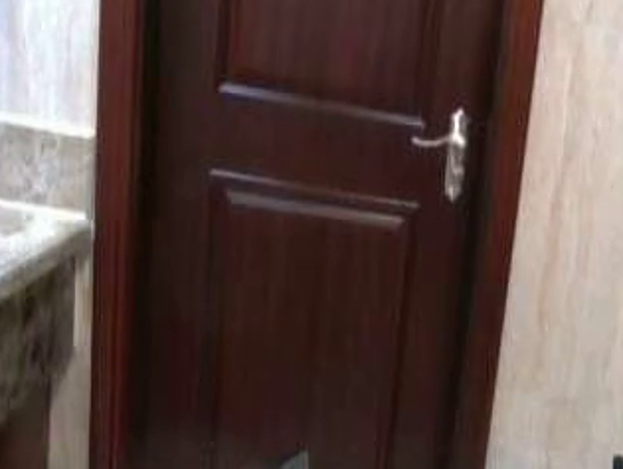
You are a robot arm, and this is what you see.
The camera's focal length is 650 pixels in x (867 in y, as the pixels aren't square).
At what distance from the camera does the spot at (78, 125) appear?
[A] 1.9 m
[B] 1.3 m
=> B
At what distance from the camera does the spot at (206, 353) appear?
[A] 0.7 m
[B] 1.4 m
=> B
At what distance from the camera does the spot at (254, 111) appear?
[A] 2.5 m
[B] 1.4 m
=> B
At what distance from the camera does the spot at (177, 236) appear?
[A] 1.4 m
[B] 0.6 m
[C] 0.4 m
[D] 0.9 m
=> A
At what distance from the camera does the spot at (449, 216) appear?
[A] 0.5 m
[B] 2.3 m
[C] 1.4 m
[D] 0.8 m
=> C
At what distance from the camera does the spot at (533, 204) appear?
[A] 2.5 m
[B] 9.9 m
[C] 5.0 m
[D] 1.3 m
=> D
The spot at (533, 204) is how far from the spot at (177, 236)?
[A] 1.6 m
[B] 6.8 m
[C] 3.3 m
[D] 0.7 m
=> D
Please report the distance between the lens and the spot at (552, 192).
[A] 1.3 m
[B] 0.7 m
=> A
